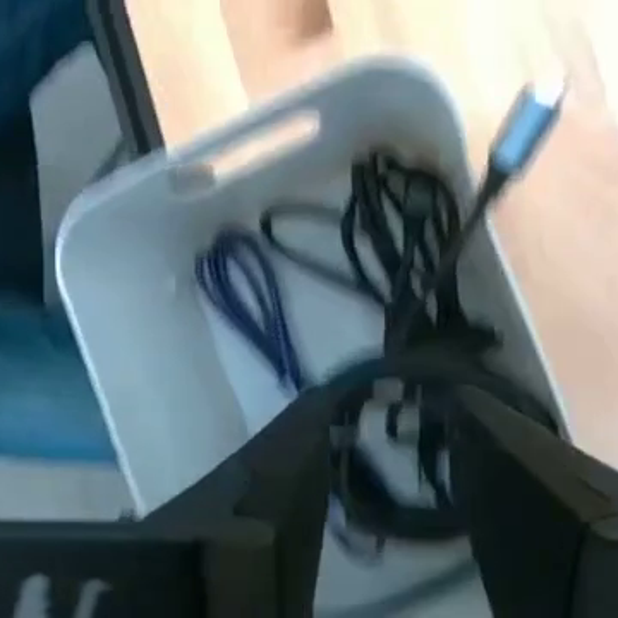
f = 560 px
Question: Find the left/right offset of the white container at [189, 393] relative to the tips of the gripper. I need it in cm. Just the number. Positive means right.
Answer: -6.8

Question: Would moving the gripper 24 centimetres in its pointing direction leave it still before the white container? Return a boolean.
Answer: false

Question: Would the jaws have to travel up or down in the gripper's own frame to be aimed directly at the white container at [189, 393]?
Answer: down

